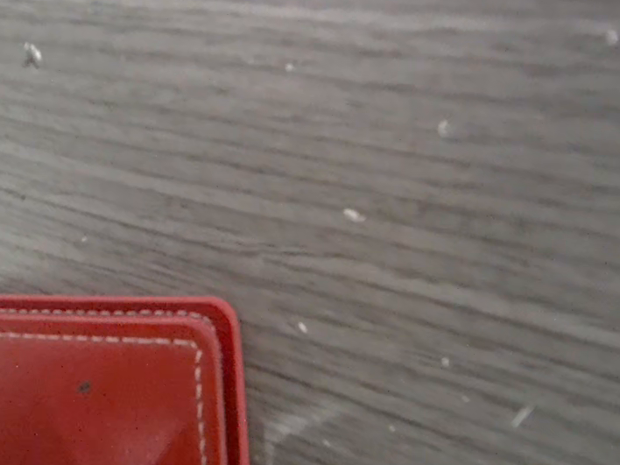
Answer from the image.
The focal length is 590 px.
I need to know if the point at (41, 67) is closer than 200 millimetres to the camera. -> yes
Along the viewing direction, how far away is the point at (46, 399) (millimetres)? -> 102
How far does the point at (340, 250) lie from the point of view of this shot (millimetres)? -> 98
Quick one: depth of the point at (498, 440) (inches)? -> 3.8
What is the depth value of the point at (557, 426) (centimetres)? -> 9.4
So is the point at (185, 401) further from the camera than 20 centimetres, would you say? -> no
